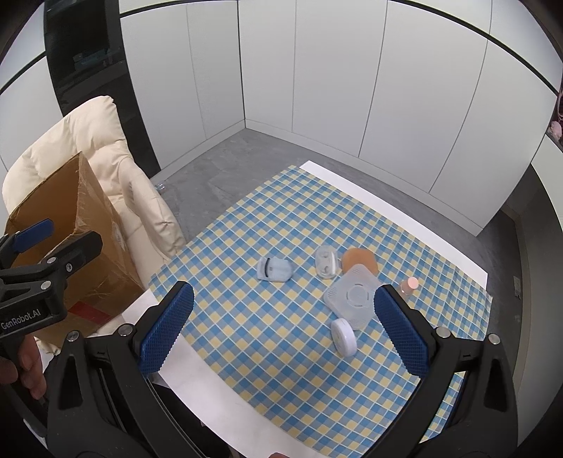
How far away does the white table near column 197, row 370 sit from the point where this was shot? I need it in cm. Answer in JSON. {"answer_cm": 24.4}
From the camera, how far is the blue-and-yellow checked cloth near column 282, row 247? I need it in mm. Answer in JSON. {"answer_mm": 380}
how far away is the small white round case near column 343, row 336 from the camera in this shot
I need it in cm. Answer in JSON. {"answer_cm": 23.4}
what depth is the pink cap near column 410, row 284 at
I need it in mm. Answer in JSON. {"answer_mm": 269}
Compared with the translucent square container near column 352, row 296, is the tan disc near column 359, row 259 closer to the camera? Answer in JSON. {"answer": false}
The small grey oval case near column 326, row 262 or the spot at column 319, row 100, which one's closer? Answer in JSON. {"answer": "small grey oval case near column 326, row 262"}
